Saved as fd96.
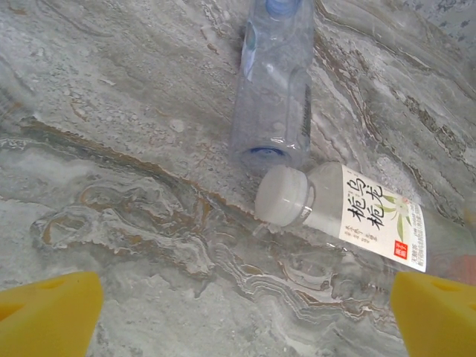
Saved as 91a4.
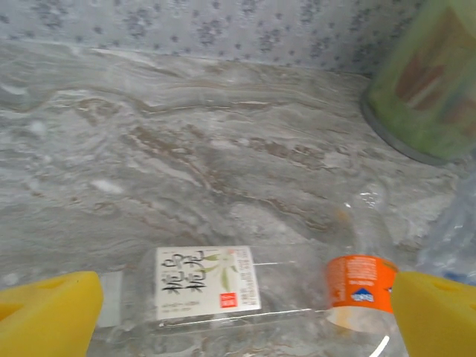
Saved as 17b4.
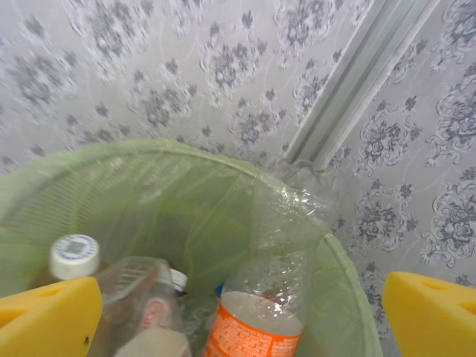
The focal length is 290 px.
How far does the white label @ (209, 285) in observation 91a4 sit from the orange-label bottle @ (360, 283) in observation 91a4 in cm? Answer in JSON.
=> {"answer_cm": 13.4}
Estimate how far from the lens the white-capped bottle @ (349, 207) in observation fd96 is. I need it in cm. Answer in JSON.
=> {"answer_cm": 19.3}
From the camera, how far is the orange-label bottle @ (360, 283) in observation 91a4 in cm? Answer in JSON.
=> {"answer_cm": 25.7}
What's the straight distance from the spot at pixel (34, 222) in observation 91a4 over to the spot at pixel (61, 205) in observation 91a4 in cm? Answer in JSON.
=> {"answer_cm": 2.6}
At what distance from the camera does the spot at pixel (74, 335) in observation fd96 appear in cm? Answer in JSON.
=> {"answer_cm": 8.1}
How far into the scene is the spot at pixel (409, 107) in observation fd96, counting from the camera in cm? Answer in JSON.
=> {"answer_cm": 35.8}
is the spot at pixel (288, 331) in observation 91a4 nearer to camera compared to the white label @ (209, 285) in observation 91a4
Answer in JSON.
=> {"answer": false}
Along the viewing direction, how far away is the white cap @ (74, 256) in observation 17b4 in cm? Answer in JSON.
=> {"answer_cm": 20.2}
